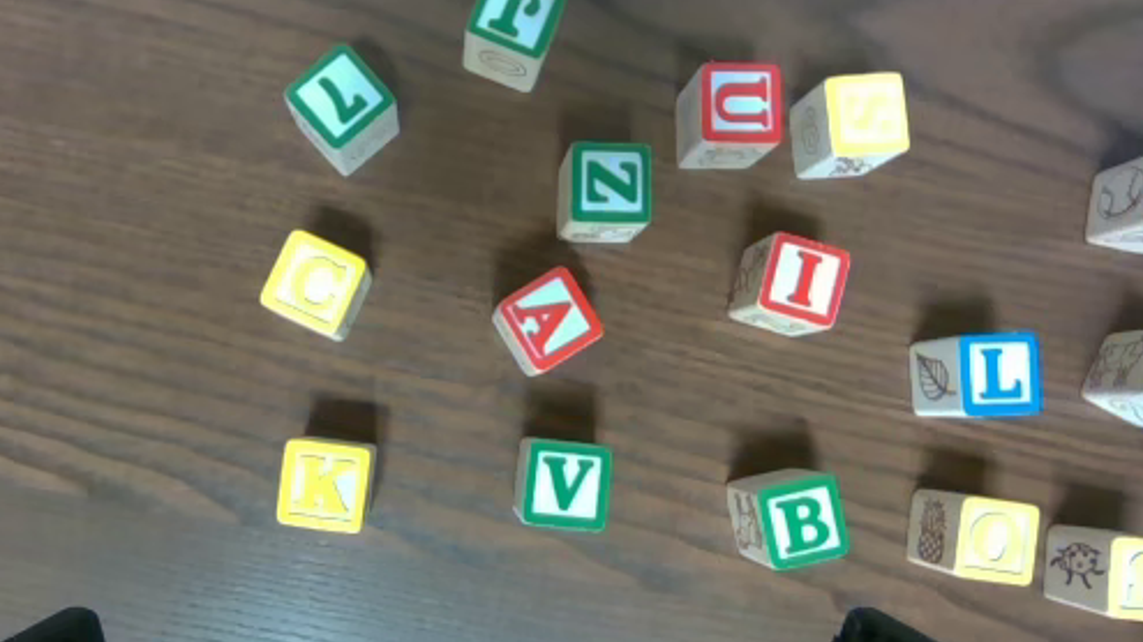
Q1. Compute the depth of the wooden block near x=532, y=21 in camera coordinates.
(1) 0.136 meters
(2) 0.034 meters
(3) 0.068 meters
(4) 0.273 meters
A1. 4

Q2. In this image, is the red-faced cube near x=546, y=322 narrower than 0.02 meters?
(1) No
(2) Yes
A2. 1

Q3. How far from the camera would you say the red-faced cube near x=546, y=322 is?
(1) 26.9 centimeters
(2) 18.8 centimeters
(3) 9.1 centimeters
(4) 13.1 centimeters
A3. 1

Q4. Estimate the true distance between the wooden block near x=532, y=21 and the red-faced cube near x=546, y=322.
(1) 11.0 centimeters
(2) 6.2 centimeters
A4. 1

